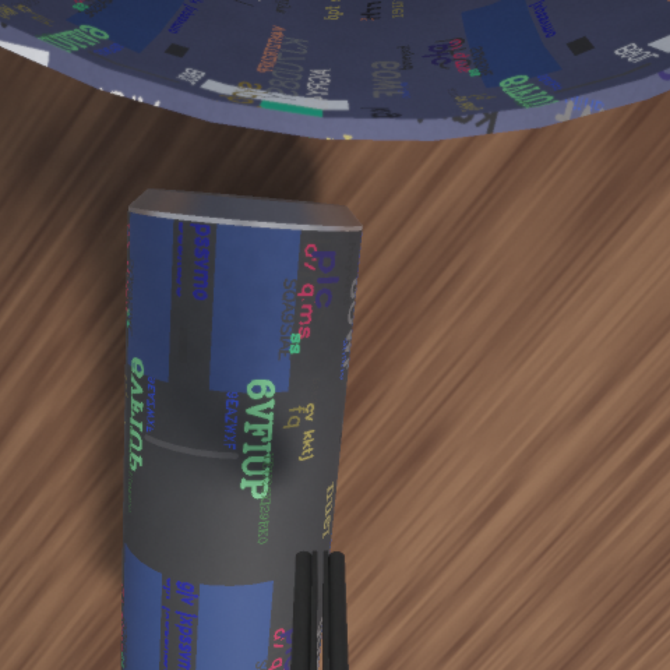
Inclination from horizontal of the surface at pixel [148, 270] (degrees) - 44°
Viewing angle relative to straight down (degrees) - 14°
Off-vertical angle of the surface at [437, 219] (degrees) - 90°
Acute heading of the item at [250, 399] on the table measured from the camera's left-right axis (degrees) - 85°
